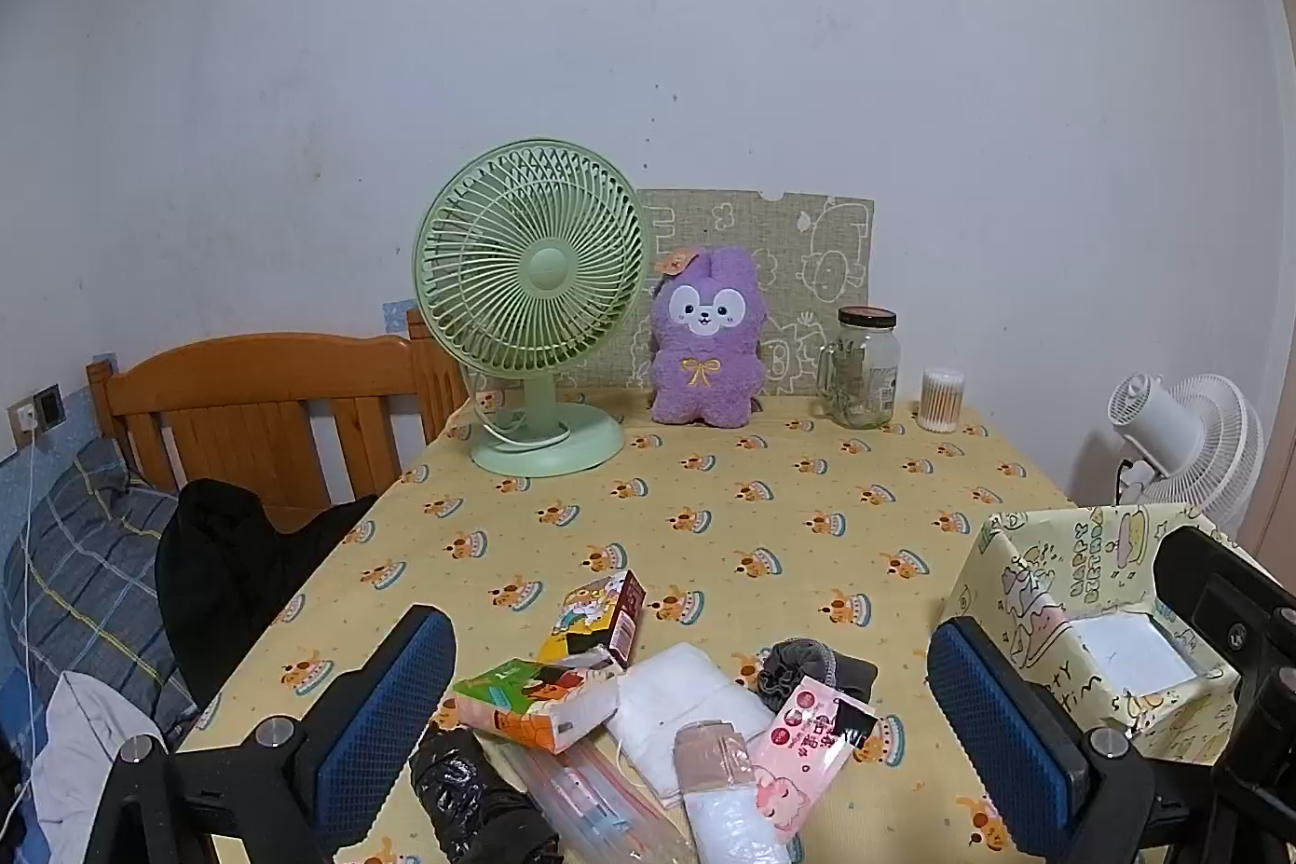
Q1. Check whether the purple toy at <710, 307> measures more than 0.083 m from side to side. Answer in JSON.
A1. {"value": true}

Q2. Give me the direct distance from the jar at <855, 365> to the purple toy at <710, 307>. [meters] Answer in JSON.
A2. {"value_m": 0.188}

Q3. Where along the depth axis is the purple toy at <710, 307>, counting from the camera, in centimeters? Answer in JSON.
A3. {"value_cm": 66.9}

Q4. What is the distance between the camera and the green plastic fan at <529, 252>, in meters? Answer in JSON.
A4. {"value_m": 0.440}

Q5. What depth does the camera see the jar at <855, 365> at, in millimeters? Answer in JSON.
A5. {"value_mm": 665}

